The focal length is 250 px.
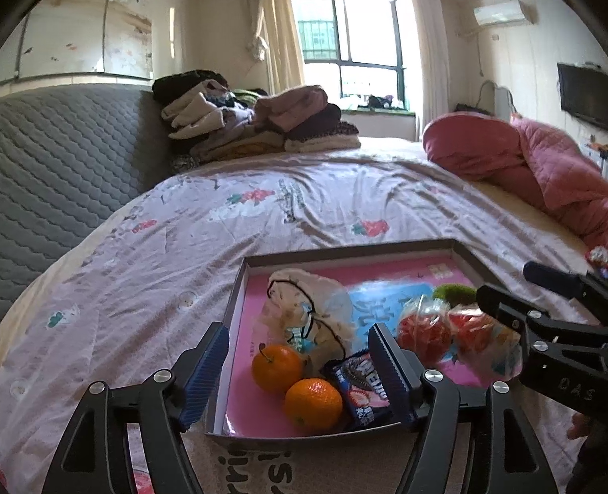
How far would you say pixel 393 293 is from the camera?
26.8cm

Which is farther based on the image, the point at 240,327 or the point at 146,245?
the point at 146,245

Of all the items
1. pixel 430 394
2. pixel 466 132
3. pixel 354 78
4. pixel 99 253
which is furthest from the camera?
pixel 354 78

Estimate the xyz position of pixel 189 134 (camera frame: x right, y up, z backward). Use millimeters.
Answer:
(-563, 567, -1038)

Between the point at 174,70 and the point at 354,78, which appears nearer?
the point at 174,70

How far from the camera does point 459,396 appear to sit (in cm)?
5.8

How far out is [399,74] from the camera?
2.73 meters

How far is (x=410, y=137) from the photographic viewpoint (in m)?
2.63

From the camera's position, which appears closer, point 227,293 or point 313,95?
point 227,293

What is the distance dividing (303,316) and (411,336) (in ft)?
0.29

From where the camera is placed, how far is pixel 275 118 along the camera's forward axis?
42.26 inches

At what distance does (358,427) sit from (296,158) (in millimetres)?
845

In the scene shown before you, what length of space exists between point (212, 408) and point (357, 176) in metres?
0.63

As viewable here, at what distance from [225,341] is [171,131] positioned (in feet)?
4.43

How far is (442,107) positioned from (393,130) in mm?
727

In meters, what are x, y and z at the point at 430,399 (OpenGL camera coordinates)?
(0.043, -0.050, -0.063)

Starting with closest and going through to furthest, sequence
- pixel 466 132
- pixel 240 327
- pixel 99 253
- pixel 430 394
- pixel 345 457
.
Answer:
pixel 430 394
pixel 345 457
pixel 240 327
pixel 99 253
pixel 466 132

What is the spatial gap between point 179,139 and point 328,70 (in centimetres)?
265.6

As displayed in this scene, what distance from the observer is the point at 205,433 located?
0.12m

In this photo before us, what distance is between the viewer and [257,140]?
3.761ft

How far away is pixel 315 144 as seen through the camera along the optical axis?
1109mm

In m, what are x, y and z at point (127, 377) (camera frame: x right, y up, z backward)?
(-0.178, -0.128, -0.174)

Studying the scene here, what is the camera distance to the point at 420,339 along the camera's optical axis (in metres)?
0.16
